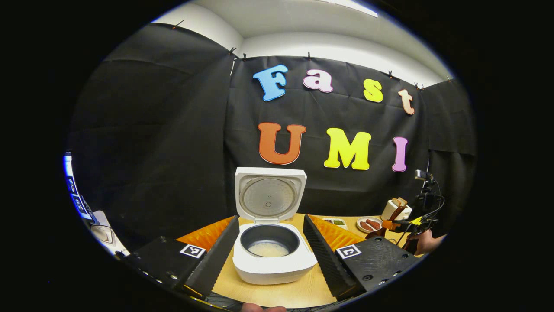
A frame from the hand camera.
Give the depth of the point at (258, 98) relative to the camera.
(1) 965 mm (2) 3563 mm (3) 2305 mm (4) 1491 mm
Answer: 1
What's the camera depth reading for the point at (191, 114)?
(1) 700 mm (2) 4205 mm (3) 1273 mm (4) 2313 mm
Answer: 1
Compute the depth of the point at (322, 132) in camera coordinates.
(1) 1882 mm (2) 3953 mm (3) 896 mm (4) 8304 mm
Answer: 3
The point at (387, 121) vs the point at (278, 218): is the first one nearer the camera?
(1) No (2) Yes
Answer: 1
Depth reading at the point at (268, 210)?
(1) 494 mm (2) 1069 mm
Answer: 1
Let me know the depth of the point at (304, 181).
(1) 460 mm (2) 298 mm (3) 193 mm
Answer: 1
